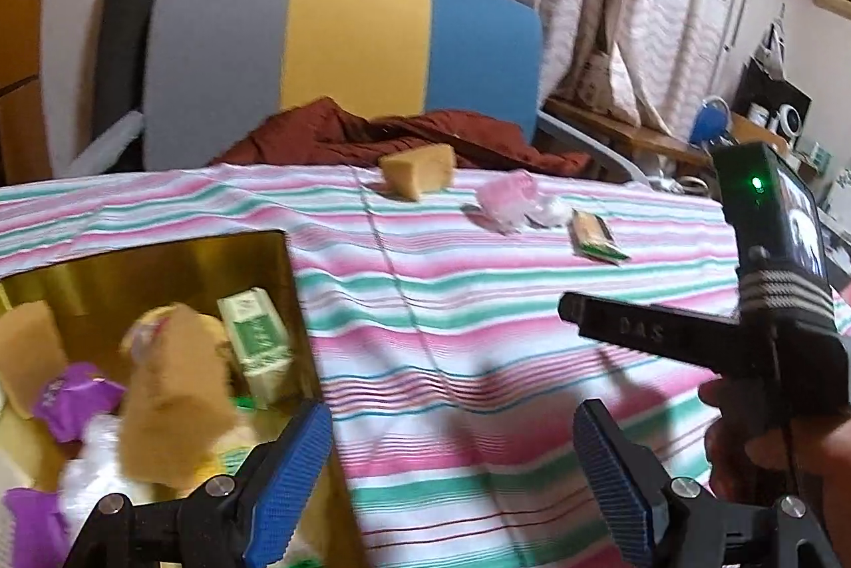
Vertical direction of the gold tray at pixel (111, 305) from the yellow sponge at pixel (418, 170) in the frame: down
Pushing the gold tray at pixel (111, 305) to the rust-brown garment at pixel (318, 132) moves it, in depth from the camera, farther
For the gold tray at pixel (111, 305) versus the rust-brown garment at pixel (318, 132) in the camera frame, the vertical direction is down.
